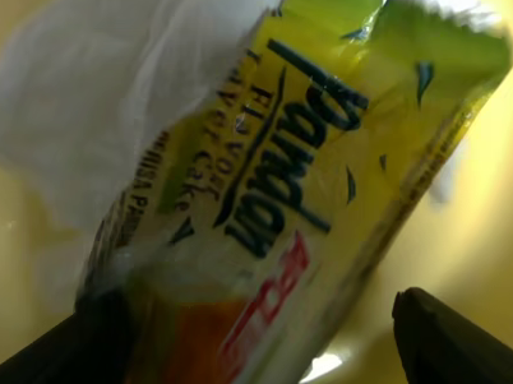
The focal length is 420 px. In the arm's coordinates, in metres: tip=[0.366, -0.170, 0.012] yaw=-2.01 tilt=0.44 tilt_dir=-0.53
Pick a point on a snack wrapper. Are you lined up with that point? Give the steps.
Snack wrapper: at (254, 220)
Going straight down, the gripper lands at: (255, 311)
Offset right in the image ≈ 0.000 m
Offset up in the image ≈ 0.024 m
Image right, in the arm's axes = (cos(yaw), sin(yaw)) = (cos(-2.01), sin(-2.01)) = (-0.425, -0.905)
Image up, in the arm's axes = (-sin(yaw), cos(yaw)) = (0.905, -0.425)
Move = offset right * image right + offset up * image up = 0.000 * (-0.425, -0.905) + 0.024 * (0.905, -0.425) = (0.022, -0.010) m
Target = tip + move = (0.366, -0.170) + (0.022, -0.010) = (0.388, -0.180) m
Length of the move = sqrt(0.022^2 + (-0.010)^2) = 0.024 m
Lined up (within 0.02 m)? 0.024 >= 0.02, so no
